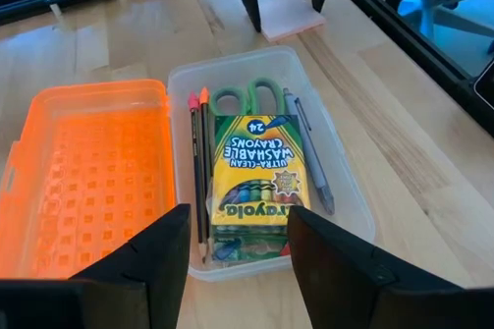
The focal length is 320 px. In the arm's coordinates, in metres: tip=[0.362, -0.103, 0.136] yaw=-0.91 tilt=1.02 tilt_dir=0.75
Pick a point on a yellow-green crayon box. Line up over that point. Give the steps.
Yellow-green crayon box: pixel (260, 173)
Going straight down, the gripper lands at: (255, 317)
Error right in the image ~ 0.012 m
Error up in the image ~ 0.092 m
Image right, in the arm's axes = (cos(yaw), sin(yaw)) = (cos(-0.91), sin(-0.91)) = (0.614, -0.790)
Image up, in the arm's axes = (-sin(yaw), cos(yaw)) = (0.790, 0.614)
Move = error right * image right + error up * image up = 0.012 * (0.614, -0.790) + 0.092 * (0.790, 0.614) = (0.080, 0.047) m
Goal = tip + move = (0.362, -0.103) + (0.080, 0.047) = (0.442, -0.056) m
Distance to move = sqrt(0.080**2 + 0.047**2) = 0.093 m
Lined up to begin with (within 0.02 m)? 0.093 >= 0.02, so no
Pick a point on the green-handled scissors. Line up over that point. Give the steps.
Green-handled scissors: pixel (249, 100)
Going straight down, the gripper lands at: (255, 317)
Error right in the image ~ 0.010 m
Error up in the image ~ 0.201 m
Image right, in the arm's axes = (cos(yaw), sin(yaw)) = (cos(-0.91), sin(-0.91)) = (0.614, -0.790)
Image up, in the arm's axes = (-sin(yaw), cos(yaw)) = (0.790, 0.614)
Move = error right * image right + error up * image up = 0.010 * (0.614, -0.790) + 0.201 * (0.790, 0.614) = (0.165, 0.116) m
Goal = tip + move = (0.362, -0.103) + (0.165, 0.116) = (0.527, 0.013) m
Distance to move = sqrt(0.165**2 + 0.116**2) = 0.202 m
Lined up to begin with (within 0.02 m)? 0.202 >= 0.02, so no
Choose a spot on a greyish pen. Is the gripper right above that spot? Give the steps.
Greyish pen: pixel (293, 103)
Going straight down, the gripper lands at: (255, 317)
Error right in the image ~ 0.052 m
Error up in the image ~ 0.188 m
Image right, in the arm's axes = (cos(yaw), sin(yaw)) = (cos(-0.91), sin(-0.91)) = (0.614, -0.790)
Image up, in the arm's axes = (-sin(yaw), cos(yaw)) = (0.790, 0.614)
Move = error right * image right + error up * image up = 0.052 * (0.614, -0.790) + 0.188 * (0.790, 0.614) = (0.180, 0.074) m
Goal = tip + move = (0.362, -0.103) + (0.180, 0.074) = (0.542, -0.029) m
Distance to move = sqrt(0.180**2 + 0.074**2) = 0.195 m
Lined up (within 0.02 m)? 0.195 >= 0.02, so no
